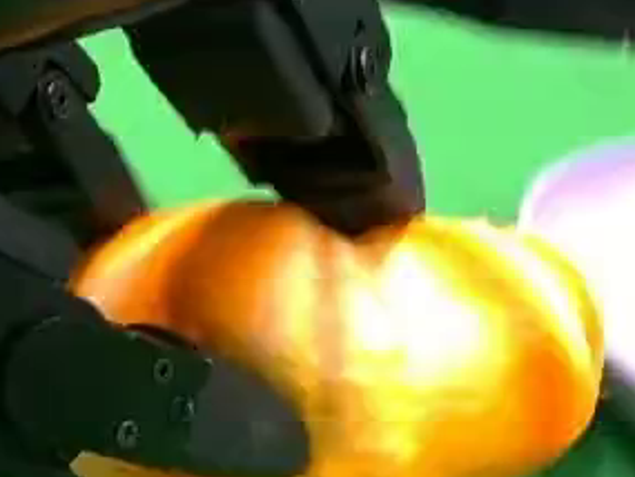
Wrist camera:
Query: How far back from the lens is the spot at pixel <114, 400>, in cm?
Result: 10.6 cm.
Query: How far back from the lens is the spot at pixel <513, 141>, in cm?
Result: 37.5 cm.
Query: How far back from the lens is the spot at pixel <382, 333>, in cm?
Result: 14.7 cm.
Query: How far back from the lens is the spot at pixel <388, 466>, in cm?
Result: 14.4 cm.
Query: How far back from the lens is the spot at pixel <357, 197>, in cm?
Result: 15.5 cm.
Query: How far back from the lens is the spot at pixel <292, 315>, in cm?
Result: 14.1 cm.
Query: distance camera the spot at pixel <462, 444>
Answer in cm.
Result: 15.0 cm.
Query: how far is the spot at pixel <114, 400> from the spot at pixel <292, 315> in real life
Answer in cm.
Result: 4.1 cm.
